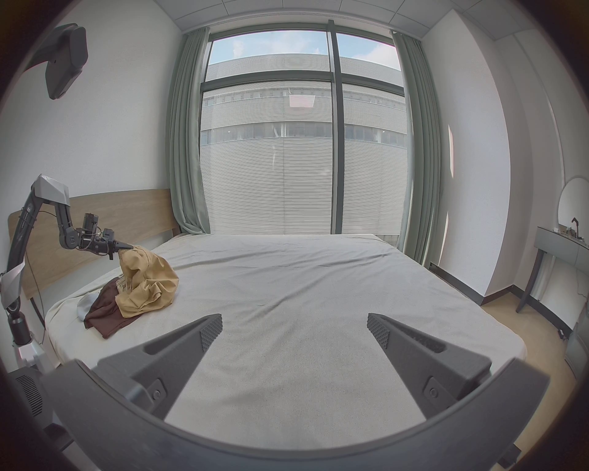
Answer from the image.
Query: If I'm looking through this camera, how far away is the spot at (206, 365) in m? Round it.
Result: 0.3 m
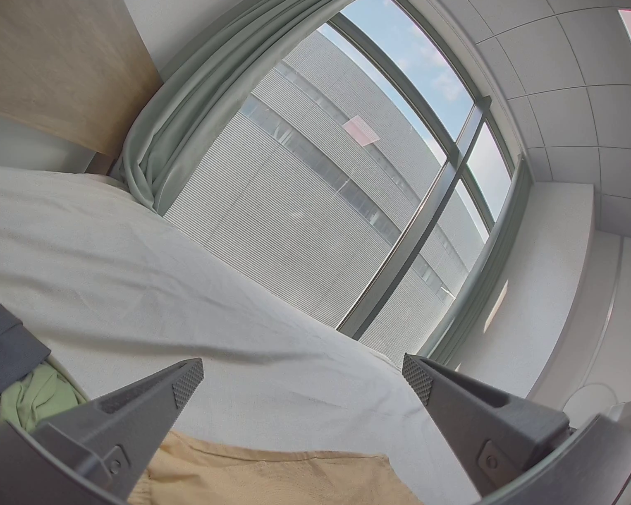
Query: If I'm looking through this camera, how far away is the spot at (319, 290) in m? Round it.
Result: 1.3 m
